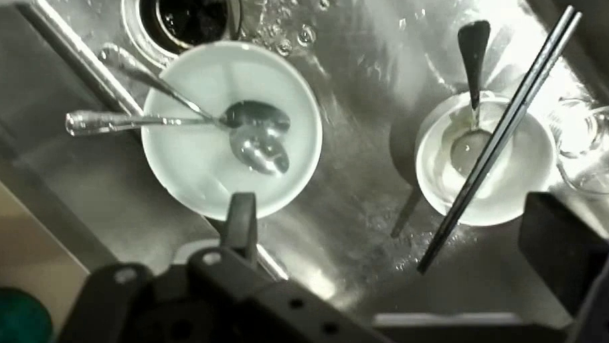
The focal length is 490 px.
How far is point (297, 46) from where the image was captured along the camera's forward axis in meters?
0.47

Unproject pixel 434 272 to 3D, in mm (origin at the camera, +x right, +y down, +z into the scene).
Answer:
(136, 106, 517)

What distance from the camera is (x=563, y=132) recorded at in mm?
456

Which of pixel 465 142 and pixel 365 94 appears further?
pixel 365 94

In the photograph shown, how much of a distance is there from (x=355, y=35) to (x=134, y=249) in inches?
12.37

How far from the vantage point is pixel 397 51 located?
0.46 meters

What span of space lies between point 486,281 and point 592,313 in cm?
45.4

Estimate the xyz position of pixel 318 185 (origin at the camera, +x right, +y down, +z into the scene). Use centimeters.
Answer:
(1.4, 1.4, 51.3)

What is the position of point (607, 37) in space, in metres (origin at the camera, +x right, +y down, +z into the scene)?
(0.249, -0.110, 0.404)

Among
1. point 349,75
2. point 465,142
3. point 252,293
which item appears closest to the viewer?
point 252,293

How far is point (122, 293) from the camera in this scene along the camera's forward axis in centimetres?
10.2

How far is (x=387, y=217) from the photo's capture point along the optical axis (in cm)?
51.2

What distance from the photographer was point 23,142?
1.633 ft

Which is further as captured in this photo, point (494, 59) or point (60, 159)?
point (60, 159)

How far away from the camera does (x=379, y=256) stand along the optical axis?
525 mm

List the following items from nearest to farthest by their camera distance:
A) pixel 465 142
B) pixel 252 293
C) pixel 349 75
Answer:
pixel 252 293 → pixel 465 142 → pixel 349 75

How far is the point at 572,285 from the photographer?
13.0 cm

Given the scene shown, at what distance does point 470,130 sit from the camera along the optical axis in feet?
1.40

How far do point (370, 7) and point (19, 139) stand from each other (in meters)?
0.37

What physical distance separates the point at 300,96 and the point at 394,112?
0.327ft

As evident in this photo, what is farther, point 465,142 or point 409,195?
point 409,195

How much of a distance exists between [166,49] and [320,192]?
21.2 centimetres

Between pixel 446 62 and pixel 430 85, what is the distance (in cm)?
2.5
